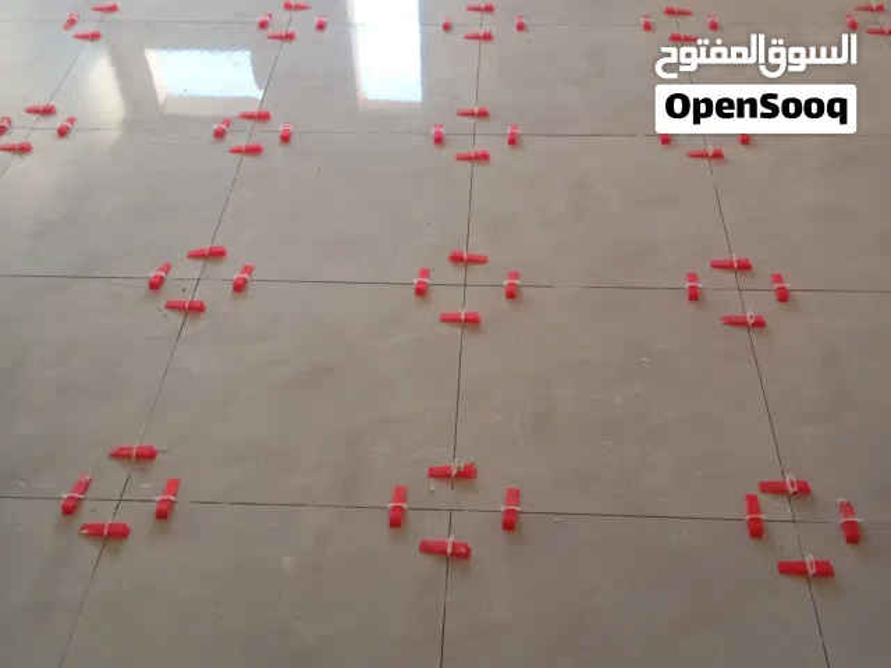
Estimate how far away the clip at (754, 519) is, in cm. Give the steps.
Opposite edges: (751, 493), (756, 538)
Physical size ≈ 8.0 cm
Size in pixels = √((756 − 751)² + (538 − 493)²) = 45 px
Focal length ≈ 960 px
Distance from the camera = focal length × physical size ÷ size in pixels = 960 × 8.0 ÷ 45 = 170.7 cm
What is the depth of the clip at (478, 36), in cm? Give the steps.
Opposite edges: (464, 34), (493, 36)
Physical size ≈ 9.0 cm
Size in pixels = √((493 − 464)² + (36 − 34)²) = 29 px
Distance from the camera = focal length × physical size ÷ size in pixels = 960 × 9.0 ÷ 29 = 297.9 cm
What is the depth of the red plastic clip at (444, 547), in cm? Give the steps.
Opposite edges: (419, 544), (471, 550)
Physical size ≈ 8.9 cm
Size in pixels = √((471 − 419)² + (550 − 544)²) = 52 px
Distance from the camera = focal length × physical size ÷ size in pixels = 960 × 8.9 ÷ 52 = 164.3 cm
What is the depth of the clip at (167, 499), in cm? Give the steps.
Opposite edges: (175, 478), (159, 519)
Physical size ≈ 8.0 cm
Size in pixels = √((175 − 159)² + (519 − 478)²) = 44 px
Distance from the camera = focal length × physical size ÷ size in pixels = 960 × 8.0 ÷ 44 = 174.5 cm
